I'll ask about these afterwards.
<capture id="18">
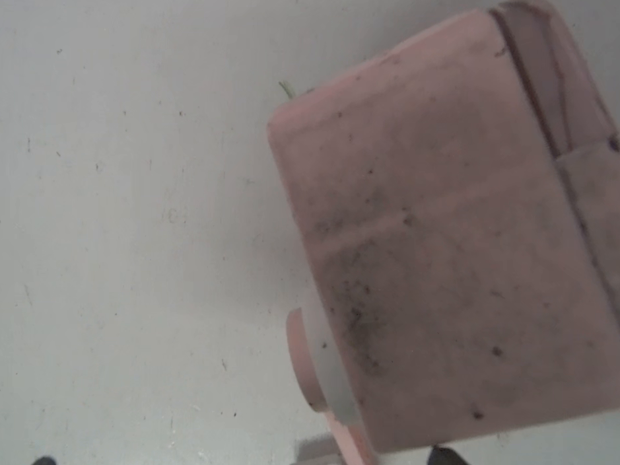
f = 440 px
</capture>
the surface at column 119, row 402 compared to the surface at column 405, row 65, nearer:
The surface at column 405, row 65
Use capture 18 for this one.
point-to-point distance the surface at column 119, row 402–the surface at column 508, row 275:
14 cm
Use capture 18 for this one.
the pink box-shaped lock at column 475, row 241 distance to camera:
9 cm
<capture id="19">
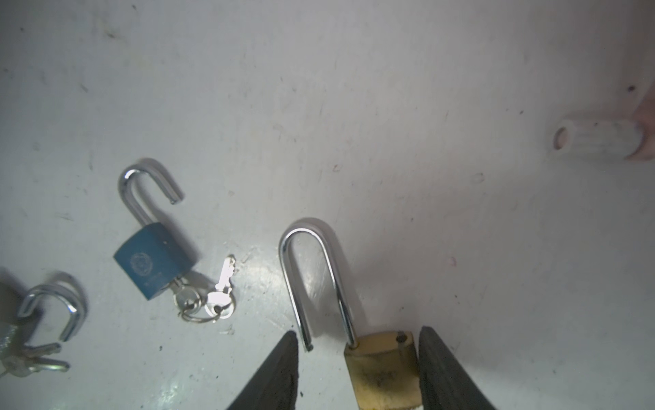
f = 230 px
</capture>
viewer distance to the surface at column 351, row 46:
8 cm
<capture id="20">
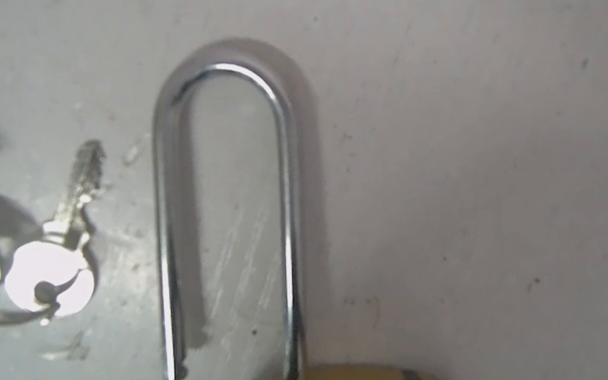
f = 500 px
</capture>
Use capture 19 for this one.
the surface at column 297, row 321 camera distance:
10 cm
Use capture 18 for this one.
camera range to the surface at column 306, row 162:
10 cm
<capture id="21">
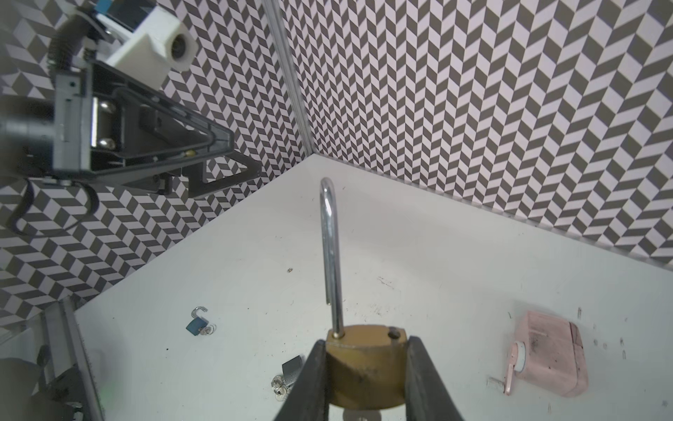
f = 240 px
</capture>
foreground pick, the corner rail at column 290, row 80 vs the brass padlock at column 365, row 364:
The brass padlock
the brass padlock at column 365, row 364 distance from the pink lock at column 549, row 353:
32 cm
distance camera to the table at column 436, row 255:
47 cm
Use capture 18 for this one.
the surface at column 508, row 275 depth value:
9 cm
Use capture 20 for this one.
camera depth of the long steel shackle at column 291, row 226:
9 cm
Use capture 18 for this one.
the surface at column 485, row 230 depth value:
9 cm
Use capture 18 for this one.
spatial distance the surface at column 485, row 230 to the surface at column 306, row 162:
4 cm
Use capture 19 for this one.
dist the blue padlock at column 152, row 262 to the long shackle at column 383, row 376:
11 cm
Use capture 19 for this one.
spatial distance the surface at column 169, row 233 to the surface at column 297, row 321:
7 cm
